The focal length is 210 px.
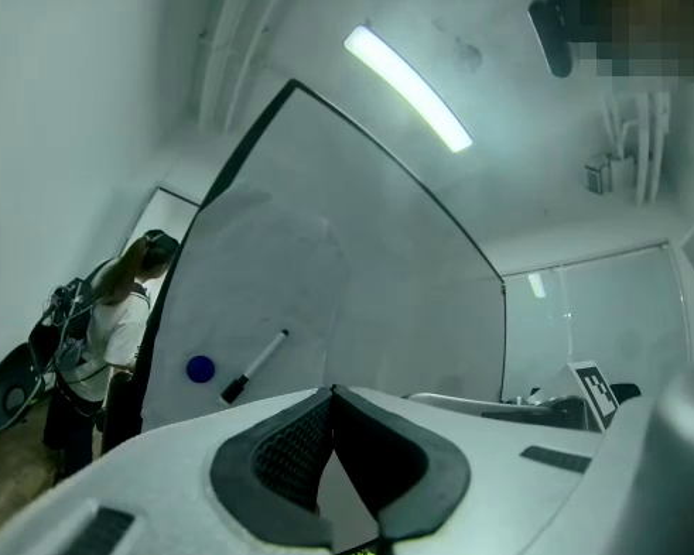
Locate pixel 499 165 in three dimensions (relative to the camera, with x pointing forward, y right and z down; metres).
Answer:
(2.236, 1.920, -1.380)

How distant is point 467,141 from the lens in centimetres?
143.6

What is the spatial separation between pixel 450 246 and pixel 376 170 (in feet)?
1.057

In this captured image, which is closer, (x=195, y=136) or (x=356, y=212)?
(x=356, y=212)

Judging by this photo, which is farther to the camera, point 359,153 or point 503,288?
point 503,288

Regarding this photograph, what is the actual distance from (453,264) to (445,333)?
20.7 cm

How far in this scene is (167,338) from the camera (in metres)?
0.171

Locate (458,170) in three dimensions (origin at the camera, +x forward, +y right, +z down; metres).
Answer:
(2.491, 1.464, -1.385)

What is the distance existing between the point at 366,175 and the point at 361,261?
0.194 m

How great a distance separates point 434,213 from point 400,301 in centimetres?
31.7

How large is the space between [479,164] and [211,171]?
3237 millimetres

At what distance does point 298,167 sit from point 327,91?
7.717 feet

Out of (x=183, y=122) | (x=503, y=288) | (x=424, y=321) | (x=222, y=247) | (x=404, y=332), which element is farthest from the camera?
(x=183, y=122)

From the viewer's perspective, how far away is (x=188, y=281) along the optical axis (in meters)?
0.195

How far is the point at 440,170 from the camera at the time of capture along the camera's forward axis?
2552 mm

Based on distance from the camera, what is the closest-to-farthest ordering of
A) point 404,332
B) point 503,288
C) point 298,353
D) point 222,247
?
point 222,247 → point 298,353 → point 404,332 → point 503,288

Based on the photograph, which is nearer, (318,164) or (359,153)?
(318,164)

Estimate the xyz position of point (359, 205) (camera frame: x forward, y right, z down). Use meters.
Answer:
(0.391, 0.025, -0.135)

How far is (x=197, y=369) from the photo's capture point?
0.599 feet

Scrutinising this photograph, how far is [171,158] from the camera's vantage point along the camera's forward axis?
1760mm

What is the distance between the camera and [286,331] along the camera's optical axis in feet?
0.837

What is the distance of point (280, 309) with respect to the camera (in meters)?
0.258

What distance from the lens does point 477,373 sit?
62.7 cm
